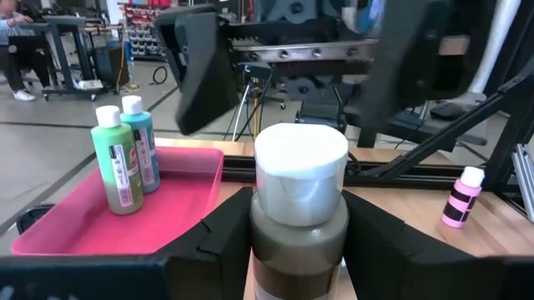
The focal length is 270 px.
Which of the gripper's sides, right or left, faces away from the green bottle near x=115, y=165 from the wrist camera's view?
right

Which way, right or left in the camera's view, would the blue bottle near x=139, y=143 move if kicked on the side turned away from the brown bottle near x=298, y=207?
right

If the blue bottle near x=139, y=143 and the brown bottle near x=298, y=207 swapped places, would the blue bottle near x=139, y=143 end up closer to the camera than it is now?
yes

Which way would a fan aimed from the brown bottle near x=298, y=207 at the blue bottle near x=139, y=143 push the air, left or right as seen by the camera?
left

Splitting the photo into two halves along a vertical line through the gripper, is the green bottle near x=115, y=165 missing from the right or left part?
right

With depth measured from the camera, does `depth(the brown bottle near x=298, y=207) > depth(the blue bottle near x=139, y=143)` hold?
no

